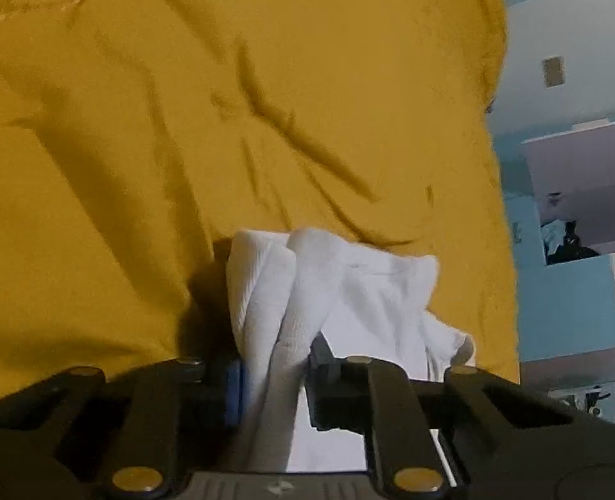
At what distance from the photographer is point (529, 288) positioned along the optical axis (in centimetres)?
188.8

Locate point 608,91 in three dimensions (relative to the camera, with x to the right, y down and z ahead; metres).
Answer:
(1.505, -0.756, 1.957)

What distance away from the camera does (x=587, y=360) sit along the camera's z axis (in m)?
1.710

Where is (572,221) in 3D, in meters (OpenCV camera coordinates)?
(1.359, -0.127, 2.199)

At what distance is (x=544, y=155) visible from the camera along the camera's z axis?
1875 millimetres

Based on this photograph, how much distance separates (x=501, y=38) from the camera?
149.7 cm

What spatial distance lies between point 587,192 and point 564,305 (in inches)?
24.28

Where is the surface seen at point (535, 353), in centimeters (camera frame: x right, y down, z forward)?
(91.7, 42.5, 175.6)

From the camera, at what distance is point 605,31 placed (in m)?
1.706

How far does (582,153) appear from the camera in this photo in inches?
71.85

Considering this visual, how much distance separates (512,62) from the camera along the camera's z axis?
6.456 ft

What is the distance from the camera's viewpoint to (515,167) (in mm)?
2174

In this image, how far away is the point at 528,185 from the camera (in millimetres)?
2097
